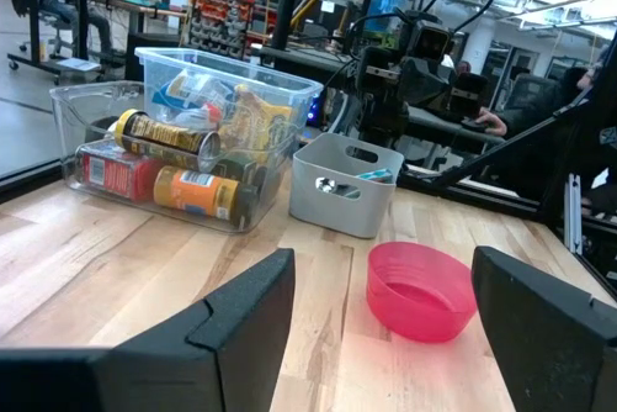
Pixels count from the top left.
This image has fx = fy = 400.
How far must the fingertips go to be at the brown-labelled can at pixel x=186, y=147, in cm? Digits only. 39.4
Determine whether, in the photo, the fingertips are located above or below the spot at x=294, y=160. below
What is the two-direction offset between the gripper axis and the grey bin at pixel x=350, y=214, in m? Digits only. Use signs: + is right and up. [-0.011, -0.147]
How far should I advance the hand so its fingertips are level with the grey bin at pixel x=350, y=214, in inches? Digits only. 15.1
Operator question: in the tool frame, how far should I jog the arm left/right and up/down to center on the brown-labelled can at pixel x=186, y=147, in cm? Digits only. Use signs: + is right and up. [-19.4, -4.8]
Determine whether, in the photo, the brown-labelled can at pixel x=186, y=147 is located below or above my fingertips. above
